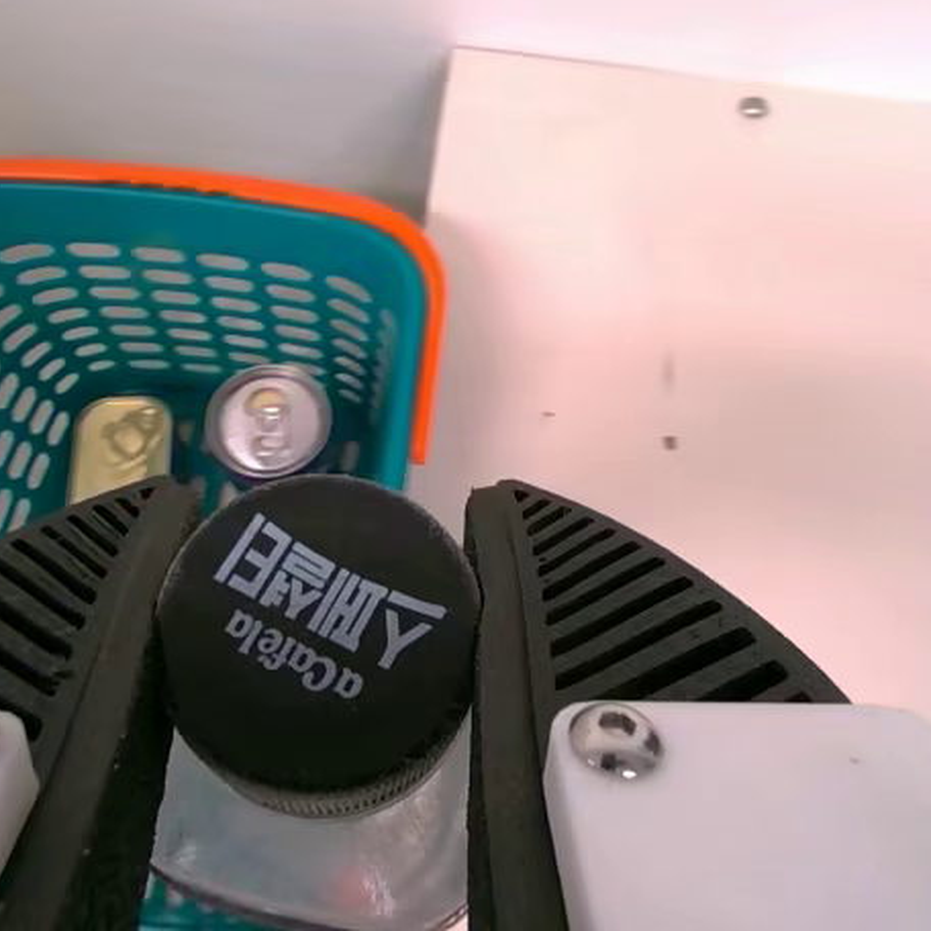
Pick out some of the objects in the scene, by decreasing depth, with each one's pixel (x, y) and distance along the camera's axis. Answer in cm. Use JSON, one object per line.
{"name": "silver soda can", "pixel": [117, 442], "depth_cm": 46.7}
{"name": "silver soda can", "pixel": [264, 423], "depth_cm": 35.9}

